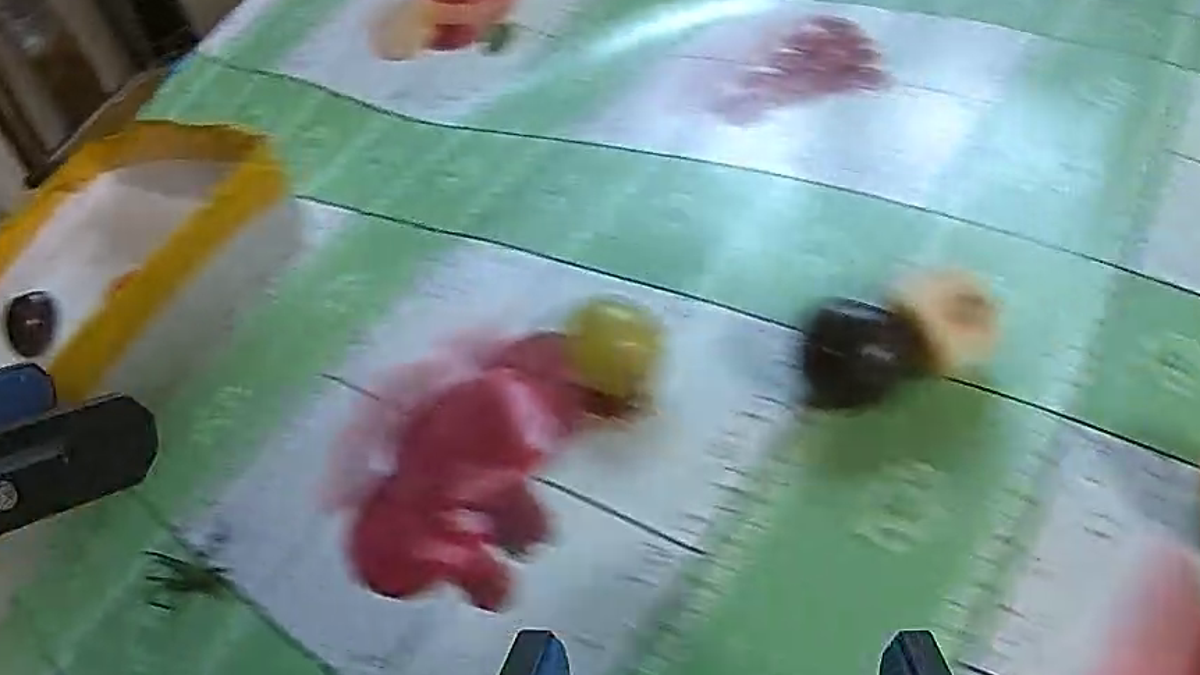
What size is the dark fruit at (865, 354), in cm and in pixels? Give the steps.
Actual size ≈ 2.9 cm
Edge pixels: (801, 354), (923, 354)
Apparent size = 923 − 801 = 122 px
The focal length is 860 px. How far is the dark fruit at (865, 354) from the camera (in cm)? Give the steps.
Distance from the camera = focal length × actual size / apparent size = 860 × 2.9 / 122 = 20.4 cm
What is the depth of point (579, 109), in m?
0.32
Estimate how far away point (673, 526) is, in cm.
19.5
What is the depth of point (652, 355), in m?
0.21
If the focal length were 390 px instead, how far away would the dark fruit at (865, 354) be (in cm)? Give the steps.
Distance from the camera = focal length × actual size / apparent size = 390 × 2.9 / 122 = 9.3 cm
